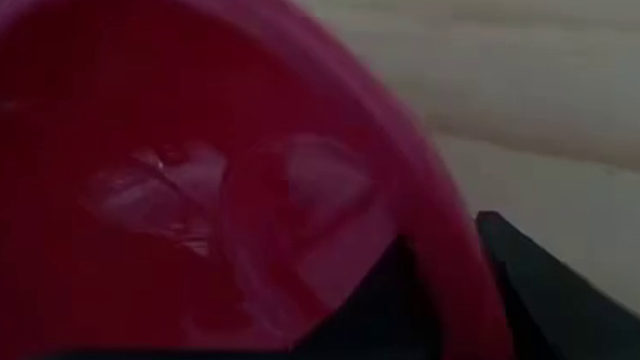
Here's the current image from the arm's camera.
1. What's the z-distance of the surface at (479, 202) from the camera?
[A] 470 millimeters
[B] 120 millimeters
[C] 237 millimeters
B
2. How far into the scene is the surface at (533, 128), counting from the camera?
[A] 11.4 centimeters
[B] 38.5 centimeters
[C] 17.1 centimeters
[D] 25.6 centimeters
A
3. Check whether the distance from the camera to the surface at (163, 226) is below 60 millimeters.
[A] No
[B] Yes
A
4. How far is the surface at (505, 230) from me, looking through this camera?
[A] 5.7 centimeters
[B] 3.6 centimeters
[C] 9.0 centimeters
C
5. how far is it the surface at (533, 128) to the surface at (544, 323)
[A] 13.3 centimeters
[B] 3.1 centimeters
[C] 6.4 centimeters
C
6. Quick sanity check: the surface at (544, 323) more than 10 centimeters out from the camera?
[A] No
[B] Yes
A
